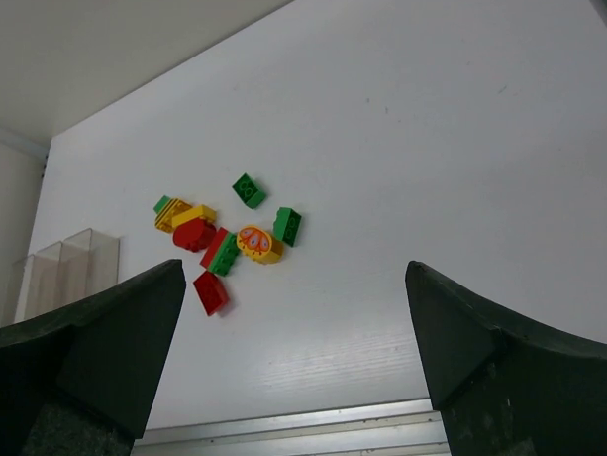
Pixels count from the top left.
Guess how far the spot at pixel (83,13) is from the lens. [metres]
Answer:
0.696 m
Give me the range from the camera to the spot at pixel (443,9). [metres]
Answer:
0.551 m
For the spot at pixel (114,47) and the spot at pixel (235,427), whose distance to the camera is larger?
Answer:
the spot at pixel (114,47)
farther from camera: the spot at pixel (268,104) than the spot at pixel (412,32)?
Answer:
yes
